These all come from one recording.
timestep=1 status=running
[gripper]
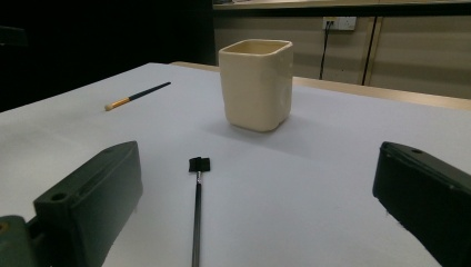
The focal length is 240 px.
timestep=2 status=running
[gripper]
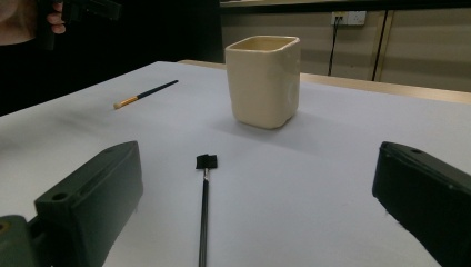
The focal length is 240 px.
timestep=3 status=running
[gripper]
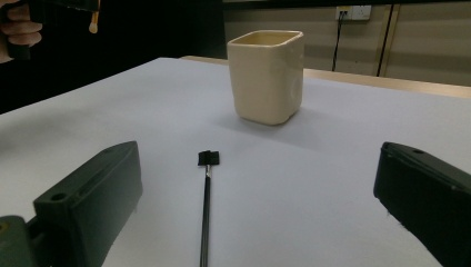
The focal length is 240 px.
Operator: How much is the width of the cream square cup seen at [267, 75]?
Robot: Approximately 0.098 m.
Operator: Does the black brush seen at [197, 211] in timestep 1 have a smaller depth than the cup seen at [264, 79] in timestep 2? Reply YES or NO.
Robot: YES.
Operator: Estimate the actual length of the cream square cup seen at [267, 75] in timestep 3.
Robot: Approximately 0.137 m.
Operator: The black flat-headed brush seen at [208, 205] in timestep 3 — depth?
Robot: Approximately 0.228 m.
